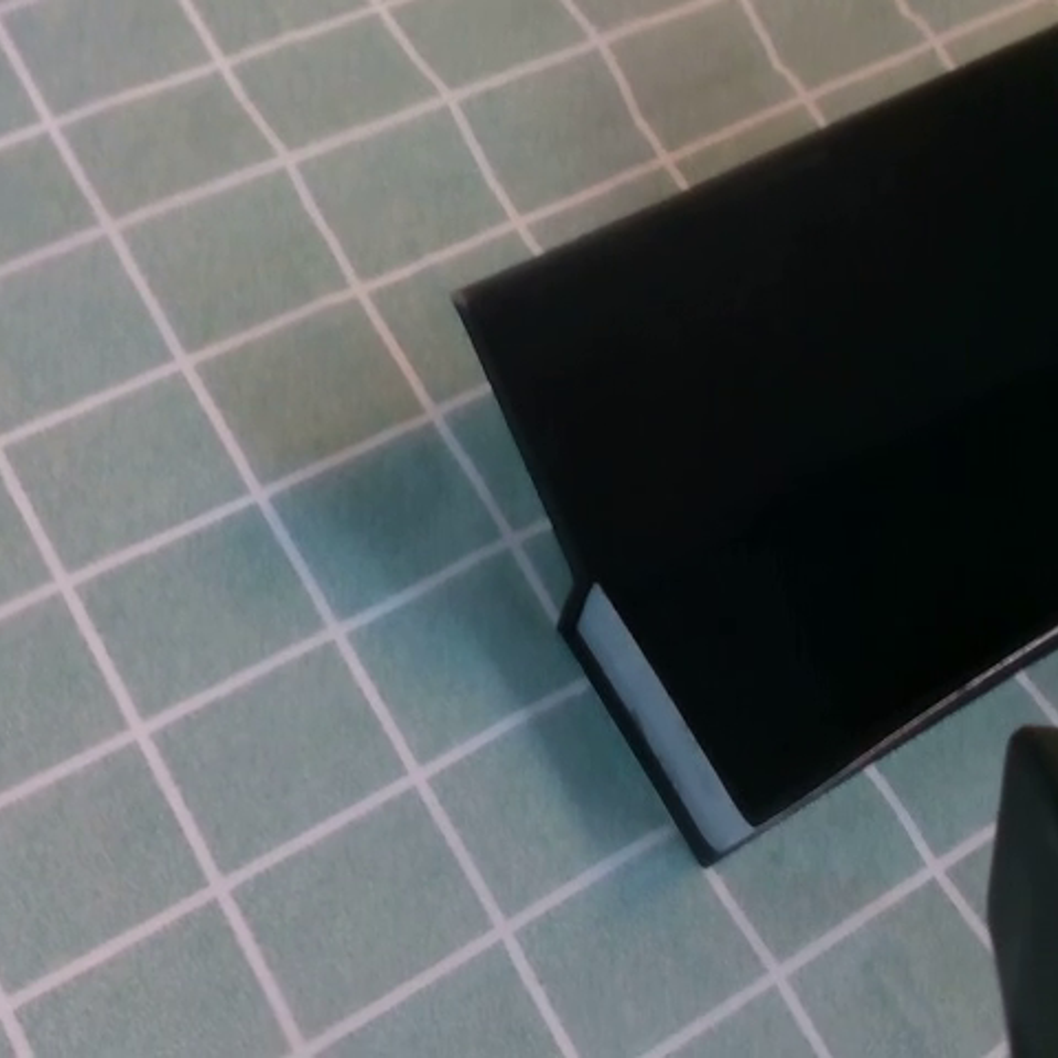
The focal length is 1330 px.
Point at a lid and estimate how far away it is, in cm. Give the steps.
Position in the image: (792, 314)
Endpoints: (757, 161), (881, 441)
Apparent size = √((881 - 757)² + (441 - 161)²) = 306 px
Actual size ≈ 6.7 cm
Depth = focal length × actual size / apparent size = 1330 × 6.7 / 306 = 29.1 cm
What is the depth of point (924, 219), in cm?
30.1
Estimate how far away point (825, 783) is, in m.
0.27
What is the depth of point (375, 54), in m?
0.38
